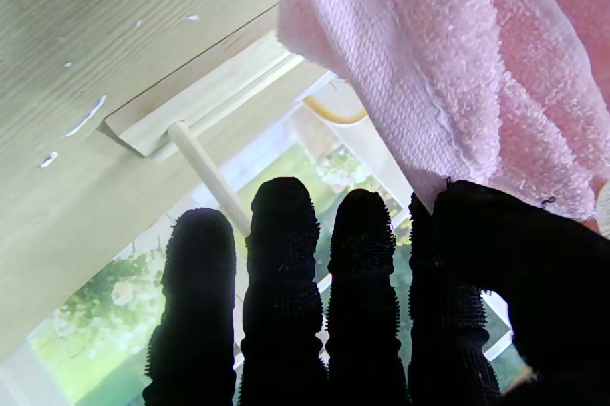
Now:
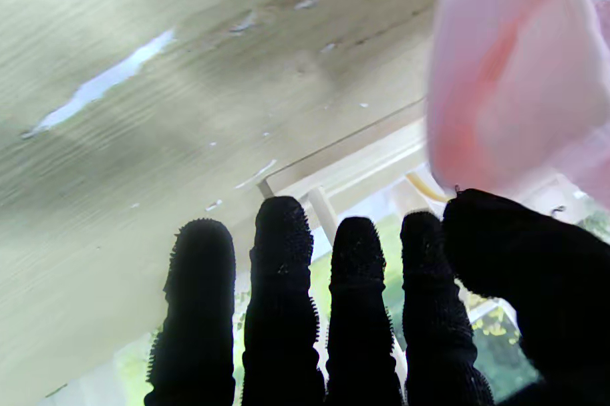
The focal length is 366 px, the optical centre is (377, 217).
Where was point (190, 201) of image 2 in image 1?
[13, 157]
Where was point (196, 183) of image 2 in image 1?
[5, 134]
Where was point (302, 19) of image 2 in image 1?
out of view
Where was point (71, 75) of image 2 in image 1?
out of view
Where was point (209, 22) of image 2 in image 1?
out of view
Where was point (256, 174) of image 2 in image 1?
[89, 116]
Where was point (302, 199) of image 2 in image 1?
[163, 139]
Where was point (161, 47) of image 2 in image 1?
out of view
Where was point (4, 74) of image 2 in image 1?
out of view
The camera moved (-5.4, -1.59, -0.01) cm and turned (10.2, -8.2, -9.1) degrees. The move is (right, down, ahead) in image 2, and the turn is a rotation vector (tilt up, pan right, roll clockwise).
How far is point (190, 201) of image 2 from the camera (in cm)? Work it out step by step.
Same point in image 1: (13, 157)
Lens distortion: too large to triangulate
Depth: about 25.7 cm
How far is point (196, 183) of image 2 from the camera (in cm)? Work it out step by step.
Same point in image 1: (5, 134)
Lens distortion: too large to triangulate
Depth: about 23.9 cm
